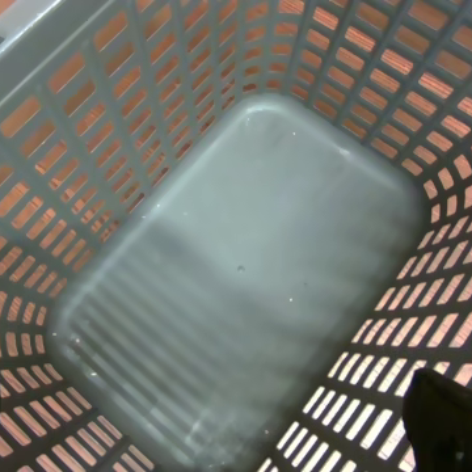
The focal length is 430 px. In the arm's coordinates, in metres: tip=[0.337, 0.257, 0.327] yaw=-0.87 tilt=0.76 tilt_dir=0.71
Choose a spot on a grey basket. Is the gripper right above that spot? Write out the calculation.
Grey basket: pixel (247, 249)
Spot straight below the gripper: (196, 376)
Offset right in the picture ≈ 0.043 m
Offset up in the picture ≈ 0.104 m
Picture right, in the arm's axes = (cos(yaw), sin(yaw)) = (cos(-0.87), sin(-0.87)) = (0.645, -0.764)
Picture up, in the arm's axes = (-sin(yaw), cos(yaw)) = (0.764, 0.645)
Move = offset right × picture right + offset up × picture up = 0.043 × (0.645, -0.764) + 0.104 × (0.764, 0.645) = (0.107, 0.034) m
New position = tip + move = (0.337, 0.257) + (0.107, 0.034) = (0.444, 0.291) m
Distance to move = √(0.107² + 0.034²) = 0.112 m
Lined up (within 0.02 m)? 0.112 ≥ 0.02, so no
